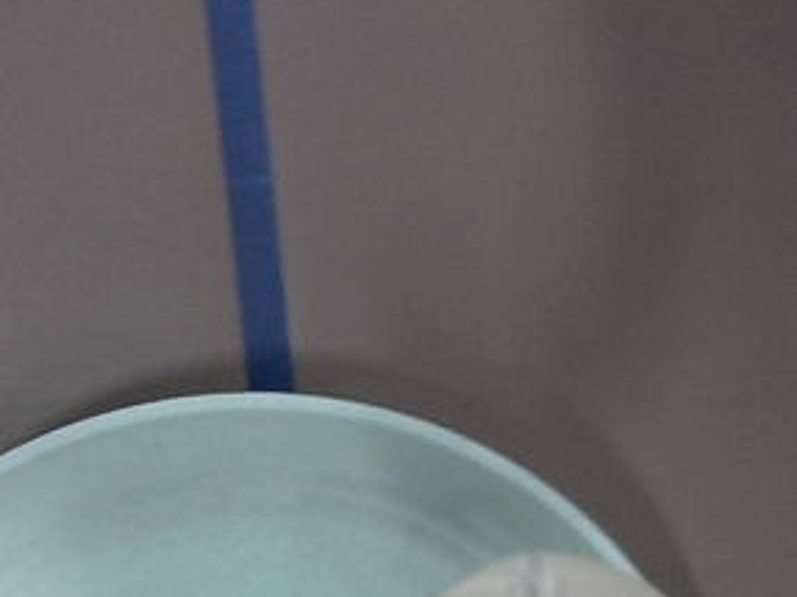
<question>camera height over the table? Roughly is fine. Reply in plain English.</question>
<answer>It's 28 cm up.</answer>
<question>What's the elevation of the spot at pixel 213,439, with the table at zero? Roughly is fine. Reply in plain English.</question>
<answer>It's 2 cm up.</answer>
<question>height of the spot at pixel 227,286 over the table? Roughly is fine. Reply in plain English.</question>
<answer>Its height is 0 cm.</answer>
